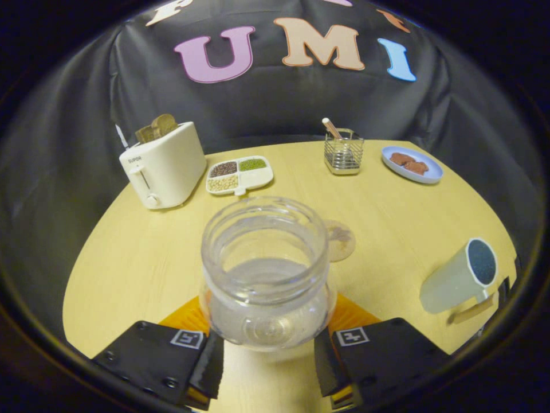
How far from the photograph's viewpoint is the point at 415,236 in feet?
0.92

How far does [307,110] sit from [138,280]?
791 millimetres

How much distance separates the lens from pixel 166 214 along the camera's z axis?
0.36m

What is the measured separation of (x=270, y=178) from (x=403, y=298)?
0.37m

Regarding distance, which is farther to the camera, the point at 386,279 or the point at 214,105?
the point at 214,105

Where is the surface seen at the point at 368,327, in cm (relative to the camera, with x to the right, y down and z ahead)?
(4.8, 6.9, 6.7)

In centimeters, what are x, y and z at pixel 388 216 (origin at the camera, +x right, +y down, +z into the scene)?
(22.3, 2.0, 32.4)

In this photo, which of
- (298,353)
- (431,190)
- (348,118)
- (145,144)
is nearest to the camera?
(298,353)

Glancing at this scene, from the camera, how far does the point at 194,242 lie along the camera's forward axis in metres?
0.30

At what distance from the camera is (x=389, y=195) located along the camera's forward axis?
1.227 ft

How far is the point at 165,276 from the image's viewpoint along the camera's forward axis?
0.804ft

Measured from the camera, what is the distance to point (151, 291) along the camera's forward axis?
221 millimetres

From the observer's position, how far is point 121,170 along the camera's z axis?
1.909 feet

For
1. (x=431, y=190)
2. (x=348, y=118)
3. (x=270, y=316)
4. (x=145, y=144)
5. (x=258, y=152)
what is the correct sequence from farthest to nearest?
(x=348, y=118) → (x=258, y=152) → (x=431, y=190) → (x=145, y=144) → (x=270, y=316)

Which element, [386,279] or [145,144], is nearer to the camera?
[386,279]

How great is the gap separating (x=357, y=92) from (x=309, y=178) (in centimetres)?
55.5

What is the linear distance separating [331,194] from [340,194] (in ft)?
0.07

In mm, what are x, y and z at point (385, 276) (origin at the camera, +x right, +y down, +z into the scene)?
(167, 118, 228)

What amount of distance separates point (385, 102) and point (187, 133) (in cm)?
81.6

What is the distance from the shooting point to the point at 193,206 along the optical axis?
1.238ft

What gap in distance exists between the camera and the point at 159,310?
0.20 metres

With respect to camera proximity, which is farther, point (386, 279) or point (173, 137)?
point (173, 137)

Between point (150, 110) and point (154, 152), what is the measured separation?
0.49m
